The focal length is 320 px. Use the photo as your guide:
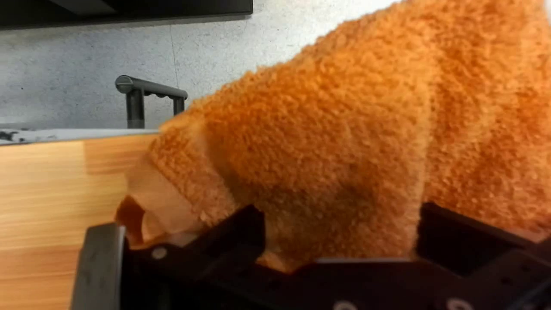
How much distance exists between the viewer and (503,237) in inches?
3.83

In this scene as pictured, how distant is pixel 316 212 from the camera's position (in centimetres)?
12.5

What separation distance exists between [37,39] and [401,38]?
820 mm

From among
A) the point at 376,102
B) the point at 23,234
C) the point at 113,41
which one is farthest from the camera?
the point at 113,41

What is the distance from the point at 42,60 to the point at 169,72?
27.1 cm

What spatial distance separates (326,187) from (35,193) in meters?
0.125

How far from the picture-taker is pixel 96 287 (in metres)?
0.081

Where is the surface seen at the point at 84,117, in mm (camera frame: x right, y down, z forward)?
(-423, -83, 703)

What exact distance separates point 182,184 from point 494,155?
0.119 m

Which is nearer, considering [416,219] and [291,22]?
[416,219]

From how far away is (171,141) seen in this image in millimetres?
126

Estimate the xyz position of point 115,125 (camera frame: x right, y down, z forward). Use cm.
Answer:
(-35.5, -6.7, 70.4)

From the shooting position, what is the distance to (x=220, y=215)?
0.128 meters

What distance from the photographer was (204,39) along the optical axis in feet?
2.276

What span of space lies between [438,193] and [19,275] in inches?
7.25

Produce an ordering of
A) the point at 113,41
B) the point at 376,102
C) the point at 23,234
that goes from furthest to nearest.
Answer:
the point at 113,41 > the point at 23,234 > the point at 376,102

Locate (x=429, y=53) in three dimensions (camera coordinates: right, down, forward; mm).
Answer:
(54, -36, 111)

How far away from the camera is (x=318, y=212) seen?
12.5 centimetres

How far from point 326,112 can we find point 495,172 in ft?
0.220

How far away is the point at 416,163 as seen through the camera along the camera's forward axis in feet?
0.372

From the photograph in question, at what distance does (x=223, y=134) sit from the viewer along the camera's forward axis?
123 mm

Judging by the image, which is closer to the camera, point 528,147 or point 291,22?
point 528,147

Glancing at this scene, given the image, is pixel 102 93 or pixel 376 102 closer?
pixel 376 102
